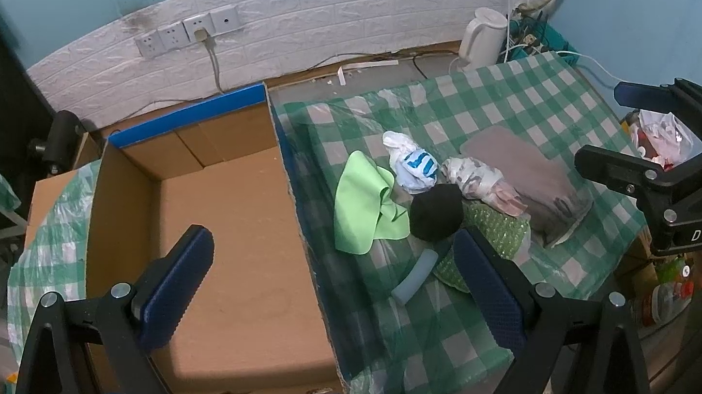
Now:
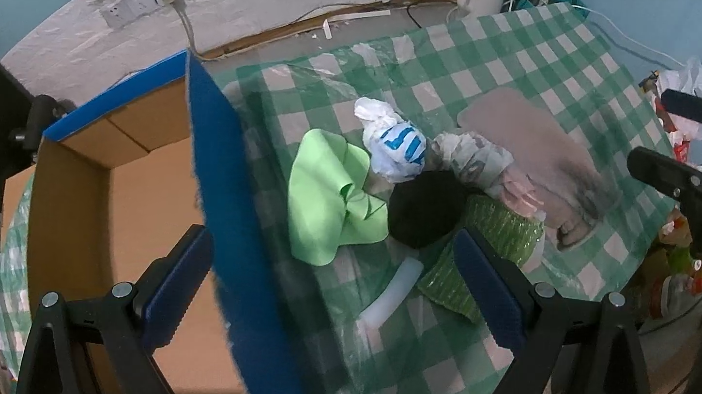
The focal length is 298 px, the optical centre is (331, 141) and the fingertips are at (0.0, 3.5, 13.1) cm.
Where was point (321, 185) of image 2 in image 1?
[362, 191]
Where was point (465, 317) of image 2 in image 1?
[472, 299]
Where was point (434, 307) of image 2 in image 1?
[448, 289]
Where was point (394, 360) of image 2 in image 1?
[419, 332]
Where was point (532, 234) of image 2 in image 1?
[519, 228]
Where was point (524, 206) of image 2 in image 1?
[512, 209]
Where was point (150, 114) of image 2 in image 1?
[215, 134]
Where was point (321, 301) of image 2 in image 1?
[361, 283]
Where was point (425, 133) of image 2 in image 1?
[436, 158]
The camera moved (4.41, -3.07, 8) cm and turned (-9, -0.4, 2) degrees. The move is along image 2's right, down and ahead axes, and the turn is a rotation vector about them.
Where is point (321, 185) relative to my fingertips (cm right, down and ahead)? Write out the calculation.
Same point in image 1: (362, 191)
Lens distortion: small
Corrected for the turn = (362, 191) rotated by (9, 0.4, -2) degrees = (365, 143)
Disparity in x = 365 - 321 = 44 px
Pixels from centre = 365 - 331 = 34 px
Depth = (focal length * move right - pixels from centre * move ahead) / disparity = (298 * 4.41 - 34 * 8) / 44 = (1314.18 - 272) / 44 = 1042.18 / 44 = 23.7 cm
Right of the camera = (x - centre x) * depth / focal length = (321 - 331) * 23.7 / 298 = -0.8 cm
Down from the camera = (y - centre y) * depth / focal length = (185 - 141) * 23.7 / 298 = 3.5 cm
From the fingertips = (right, down, depth) - fingertips = (-0.8, 3.5, 23.7) - (0.0, 3.5, 13.1) = (-0.8, 0.0, 10.6) cm
Between the fingers? no
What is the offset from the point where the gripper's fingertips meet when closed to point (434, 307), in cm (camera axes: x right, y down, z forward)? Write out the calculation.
Same point in image 1: (448, 289)
Lens distortion: large, but it mostly cancels out here
Corrected for the turn = (448, 289) rotated by (9, 0.4, -2) degrees = (447, 231)
Disparity in y = 231 - 307 = -76 px
Pixels from centre = 231 - 141 = 90 px
Depth = (focal length * move down - pixels from centre * move ahead) / disparity = (298 * (-3.07) - 90 * 8) / (-76) = (-914.86 - 720) / (-76) = -1634.86 / (-76) = 21.5 cm
Right of the camera: about 8.9 cm
Down from the camera: about 14.2 cm
From the fingertips = (right, down, depth) - fingertips = (8.9, 14.2, 21.5) - (0.0, 3.5, 13.1) = (8.9, 10.7, 8.4) cm
Between the fingers? no
